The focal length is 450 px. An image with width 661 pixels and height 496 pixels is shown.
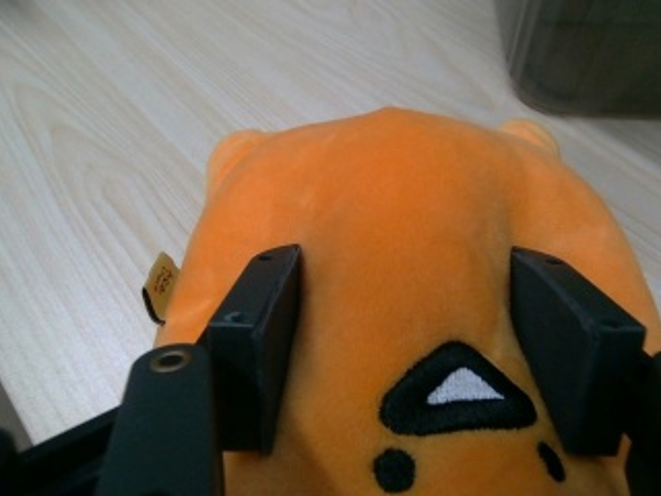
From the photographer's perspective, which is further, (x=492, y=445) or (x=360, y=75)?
(x=360, y=75)

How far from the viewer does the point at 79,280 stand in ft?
0.616

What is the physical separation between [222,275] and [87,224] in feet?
0.390

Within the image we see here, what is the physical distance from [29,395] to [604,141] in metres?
0.264

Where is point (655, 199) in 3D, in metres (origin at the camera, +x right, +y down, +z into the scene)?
(0.144, -0.022, 0.189)

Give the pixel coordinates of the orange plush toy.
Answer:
[407,249]

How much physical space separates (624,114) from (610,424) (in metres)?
0.198

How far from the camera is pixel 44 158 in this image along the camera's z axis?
8.80 inches

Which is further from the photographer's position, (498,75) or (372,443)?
(498,75)

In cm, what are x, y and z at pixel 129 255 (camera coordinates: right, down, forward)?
(-8.3, 0.3, 19.2)

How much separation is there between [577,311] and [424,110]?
0.572ft

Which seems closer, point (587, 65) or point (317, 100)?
point (587, 65)

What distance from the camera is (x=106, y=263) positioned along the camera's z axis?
191 millimetres

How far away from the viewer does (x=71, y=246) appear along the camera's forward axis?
0.644 feet

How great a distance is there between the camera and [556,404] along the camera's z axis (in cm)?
7.6

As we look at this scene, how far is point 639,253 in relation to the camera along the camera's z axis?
17.6 cm

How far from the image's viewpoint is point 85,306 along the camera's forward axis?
181 mm

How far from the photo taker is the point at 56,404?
0.163 meters
